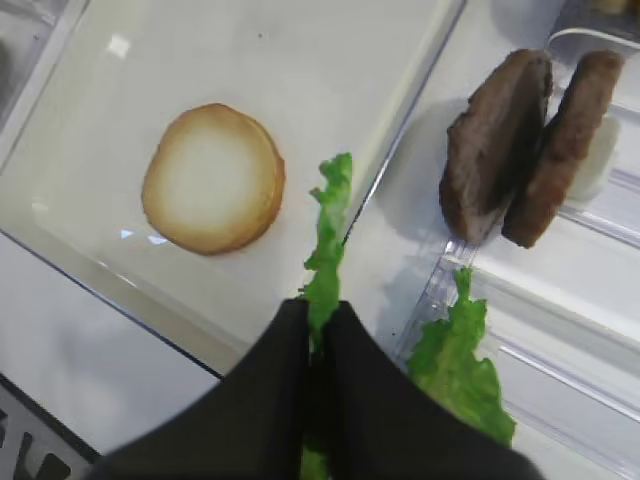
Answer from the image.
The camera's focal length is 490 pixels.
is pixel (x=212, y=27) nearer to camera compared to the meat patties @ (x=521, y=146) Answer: No.
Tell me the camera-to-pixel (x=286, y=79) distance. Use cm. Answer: 32.2 centimetres.
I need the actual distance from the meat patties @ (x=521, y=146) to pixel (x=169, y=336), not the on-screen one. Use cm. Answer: 23.3 centimetres.
